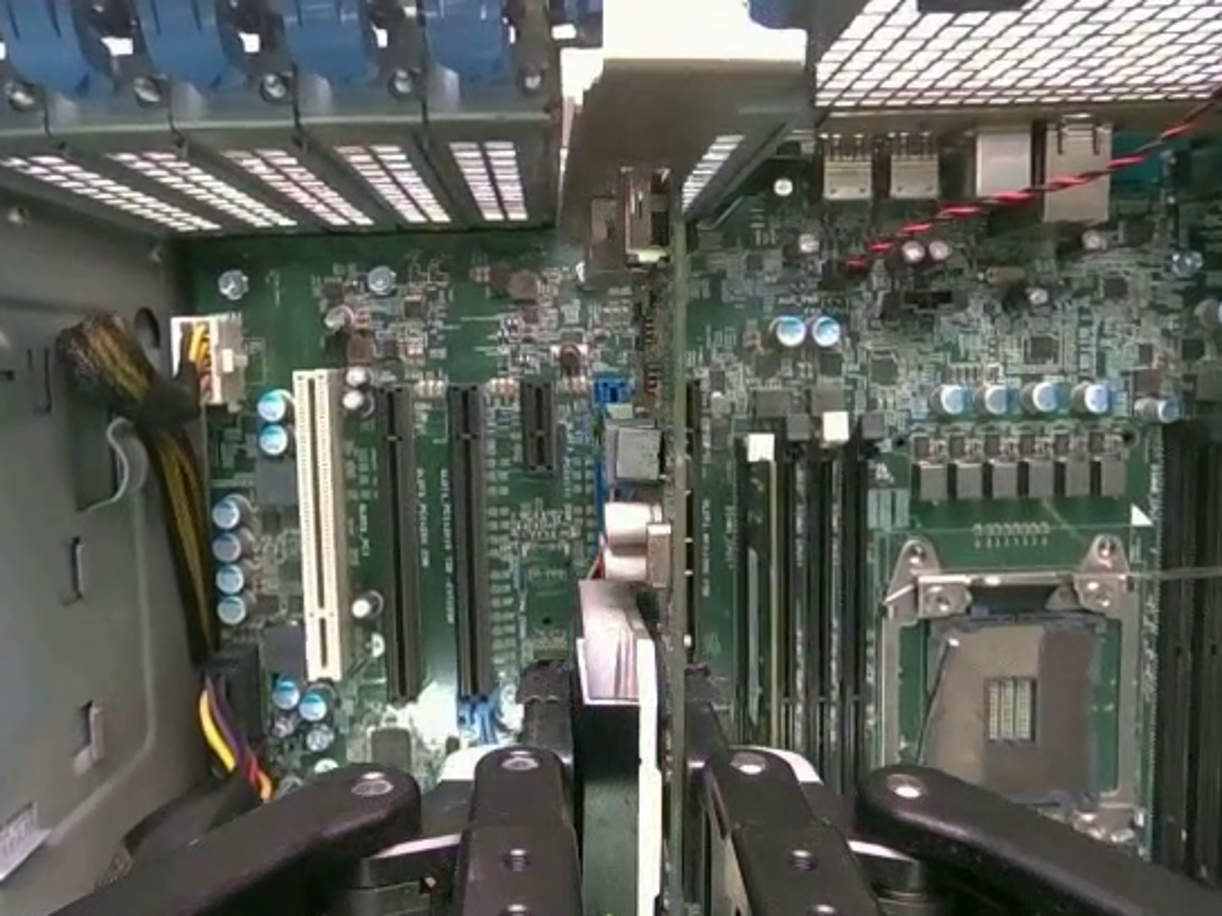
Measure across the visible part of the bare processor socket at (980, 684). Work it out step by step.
Physical size ≈ 7.5 cm
Edges: (887, 684), (1139, 684)
Size in the image = 1139 − 887 = 252 px
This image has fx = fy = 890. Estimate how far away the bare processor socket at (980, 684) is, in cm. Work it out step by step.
Depth = focal length × physical size ÷ size in the image = 890 × 7.5 ÷ 252 = 26.5 cm
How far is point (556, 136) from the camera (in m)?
0.155
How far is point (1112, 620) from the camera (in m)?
0.258
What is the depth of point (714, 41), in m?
0.100
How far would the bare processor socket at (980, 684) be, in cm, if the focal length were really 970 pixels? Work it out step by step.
Depth = focal length × physical size ÷ size in the image = 970 × 7.5 ÷ 252 = 28.9 cm
